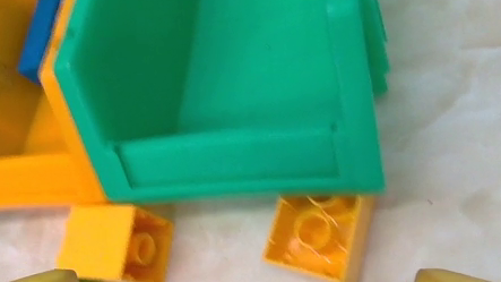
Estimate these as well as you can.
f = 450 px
Any idea how wide the yellow-orange lego at (318,237) is (centimetres)? Answer in JSON.
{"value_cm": 3.5}

